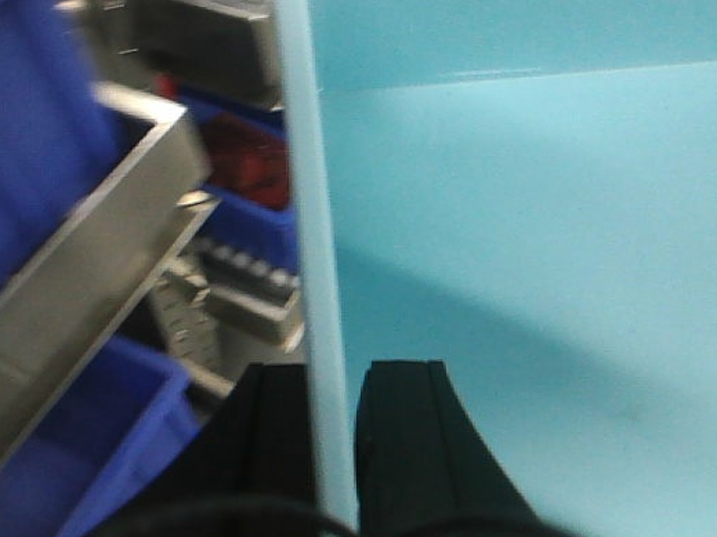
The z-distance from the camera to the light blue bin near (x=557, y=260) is 20.9cm.
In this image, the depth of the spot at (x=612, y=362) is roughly 20.8cm.
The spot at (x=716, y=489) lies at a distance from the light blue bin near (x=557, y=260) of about 7.6cm.
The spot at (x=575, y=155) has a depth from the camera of 21.4cm.
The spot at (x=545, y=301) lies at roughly 20.9cm from the camera.
